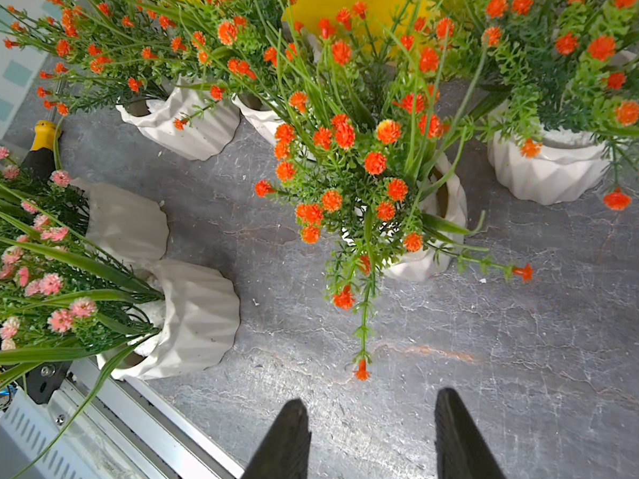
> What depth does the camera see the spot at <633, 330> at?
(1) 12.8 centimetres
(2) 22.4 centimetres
(2)
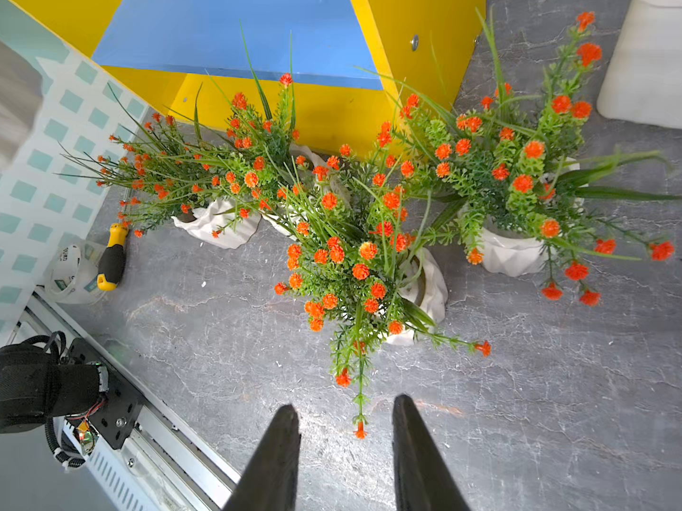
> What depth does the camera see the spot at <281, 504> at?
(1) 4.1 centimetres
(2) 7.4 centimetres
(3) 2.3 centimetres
(2)
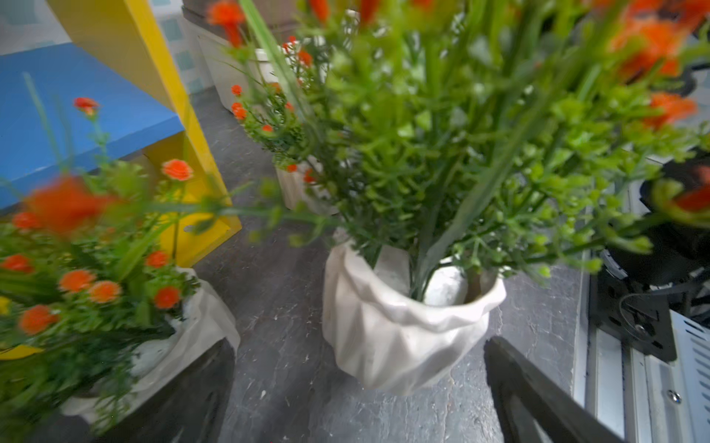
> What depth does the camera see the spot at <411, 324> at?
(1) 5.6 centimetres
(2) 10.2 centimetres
(2)
